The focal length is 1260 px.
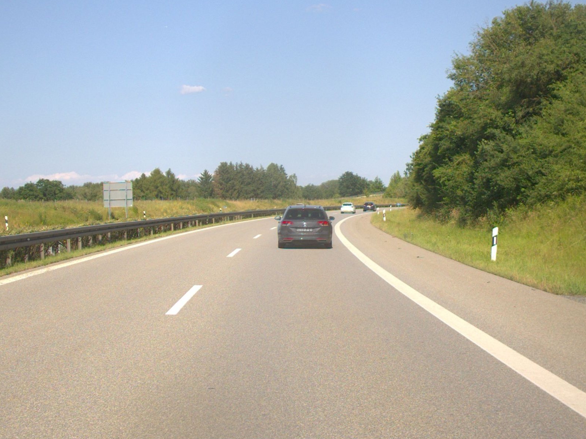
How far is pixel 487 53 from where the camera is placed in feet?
249

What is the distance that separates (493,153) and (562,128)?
6.75 m

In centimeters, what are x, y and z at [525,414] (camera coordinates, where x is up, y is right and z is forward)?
(-140, 167, 914)

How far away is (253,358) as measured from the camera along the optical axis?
12.2m

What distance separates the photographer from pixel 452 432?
839 centimetres

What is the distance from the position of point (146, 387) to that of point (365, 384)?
5.95 feet

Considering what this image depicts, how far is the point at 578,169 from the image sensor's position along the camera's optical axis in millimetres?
44510

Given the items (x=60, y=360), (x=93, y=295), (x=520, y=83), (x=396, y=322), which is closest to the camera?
(x=60, y=360)

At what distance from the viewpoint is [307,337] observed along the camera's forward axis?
14112 millimetres

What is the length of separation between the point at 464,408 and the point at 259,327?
5939 mm

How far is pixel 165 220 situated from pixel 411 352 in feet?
144

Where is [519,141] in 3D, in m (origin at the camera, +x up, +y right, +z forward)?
(3.44, 10.04, 56.22)

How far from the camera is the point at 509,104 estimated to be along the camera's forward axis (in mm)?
58176

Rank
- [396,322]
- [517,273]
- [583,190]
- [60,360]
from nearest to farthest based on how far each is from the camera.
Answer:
[60,360] < [396,322] < [517,273] < [583,190]

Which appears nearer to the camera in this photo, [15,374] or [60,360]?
[15,374]

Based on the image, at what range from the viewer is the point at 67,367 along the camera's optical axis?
37.3 feet

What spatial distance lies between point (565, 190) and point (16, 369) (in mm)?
36763

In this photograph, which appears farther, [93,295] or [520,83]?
[520,83]

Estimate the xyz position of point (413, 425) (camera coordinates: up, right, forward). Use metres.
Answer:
(-1.41, 0.83, 8.69)

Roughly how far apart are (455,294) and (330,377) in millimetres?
10221

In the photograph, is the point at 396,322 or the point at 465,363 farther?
the point at 396,322

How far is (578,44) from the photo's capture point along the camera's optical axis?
2227 inches

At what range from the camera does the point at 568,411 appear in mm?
9396
